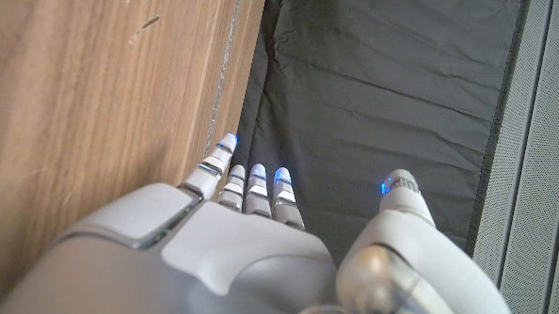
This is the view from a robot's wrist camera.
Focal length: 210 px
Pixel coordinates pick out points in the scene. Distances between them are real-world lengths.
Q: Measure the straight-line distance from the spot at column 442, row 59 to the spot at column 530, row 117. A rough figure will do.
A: They're about 108cm apart.
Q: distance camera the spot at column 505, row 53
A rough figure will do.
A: About 68cm from the camera.
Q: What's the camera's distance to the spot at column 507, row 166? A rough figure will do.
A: About 118cm.
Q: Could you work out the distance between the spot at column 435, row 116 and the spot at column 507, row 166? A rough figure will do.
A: The distance is about 99cm.
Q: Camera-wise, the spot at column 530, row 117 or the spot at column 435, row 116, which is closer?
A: The spot at column 435, row 116 is nearer.
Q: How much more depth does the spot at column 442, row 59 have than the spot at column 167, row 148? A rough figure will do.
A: By about 45cm.
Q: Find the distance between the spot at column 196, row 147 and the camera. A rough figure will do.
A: Looks like 29cm.
